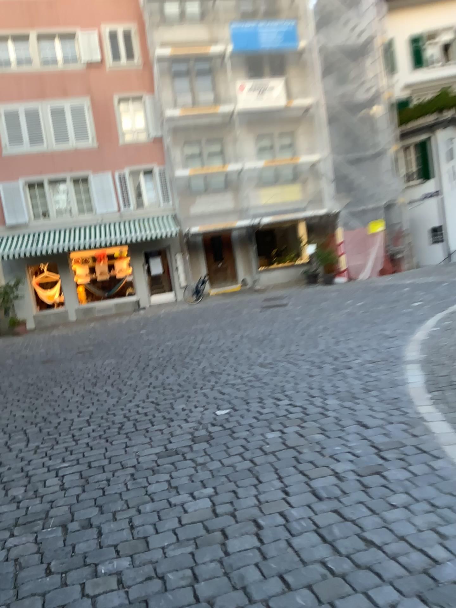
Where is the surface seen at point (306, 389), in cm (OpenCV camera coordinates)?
(76, 88, 484)

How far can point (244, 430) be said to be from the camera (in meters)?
3.96

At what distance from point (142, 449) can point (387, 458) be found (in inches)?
69.7

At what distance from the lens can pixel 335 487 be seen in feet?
9.29

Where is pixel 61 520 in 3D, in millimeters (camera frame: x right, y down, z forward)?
(-931, 1256, 2846)

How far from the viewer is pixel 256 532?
2.47 m

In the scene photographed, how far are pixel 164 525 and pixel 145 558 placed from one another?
0.29 m

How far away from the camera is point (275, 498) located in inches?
109

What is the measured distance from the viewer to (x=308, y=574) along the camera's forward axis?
6.90 ft

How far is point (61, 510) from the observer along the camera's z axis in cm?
296

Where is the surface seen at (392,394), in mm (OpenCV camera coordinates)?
(1434, 842, 4387)

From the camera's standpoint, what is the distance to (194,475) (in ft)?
10.6

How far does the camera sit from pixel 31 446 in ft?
13.6

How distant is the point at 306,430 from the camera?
12.4 feet

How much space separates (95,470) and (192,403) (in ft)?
4.80
